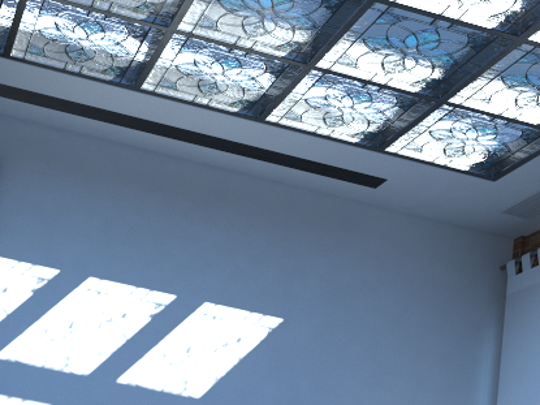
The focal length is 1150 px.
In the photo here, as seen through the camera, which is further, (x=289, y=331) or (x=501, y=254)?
(x=501, y=254)

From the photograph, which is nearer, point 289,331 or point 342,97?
point 342,97

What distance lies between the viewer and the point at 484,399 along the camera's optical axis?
7.92 m

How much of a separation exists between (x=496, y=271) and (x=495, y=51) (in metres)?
2.59

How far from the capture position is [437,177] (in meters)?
7.50

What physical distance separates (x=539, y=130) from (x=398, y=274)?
161 centimetres

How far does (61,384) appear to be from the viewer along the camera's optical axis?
6.95 m

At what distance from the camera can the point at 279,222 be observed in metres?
7.79

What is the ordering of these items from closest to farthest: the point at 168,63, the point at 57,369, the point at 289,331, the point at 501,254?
the point at 168,63 → the point at 57,369 → the point at 289,331 → the point at 501,254

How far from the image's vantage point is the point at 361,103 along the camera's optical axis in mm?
6687

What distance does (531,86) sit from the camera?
20.7 feet

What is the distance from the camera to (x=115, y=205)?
7418 mm

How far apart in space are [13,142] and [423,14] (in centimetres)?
286

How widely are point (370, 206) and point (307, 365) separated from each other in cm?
122

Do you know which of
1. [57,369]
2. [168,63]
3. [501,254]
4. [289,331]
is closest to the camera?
[168,63]

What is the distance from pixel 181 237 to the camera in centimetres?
751

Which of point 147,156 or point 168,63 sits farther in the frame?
point 147,156

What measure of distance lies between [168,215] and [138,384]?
3.74ft

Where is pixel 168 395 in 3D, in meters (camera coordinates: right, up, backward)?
(-0.63, -1.21, -7.17)

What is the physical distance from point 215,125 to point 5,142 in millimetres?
1349

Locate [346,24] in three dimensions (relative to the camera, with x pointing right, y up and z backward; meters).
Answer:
(0.36, 0.86, -5.88)

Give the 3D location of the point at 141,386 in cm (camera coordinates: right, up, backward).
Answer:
(-80, -114, -712)

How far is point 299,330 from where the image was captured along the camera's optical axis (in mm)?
7608
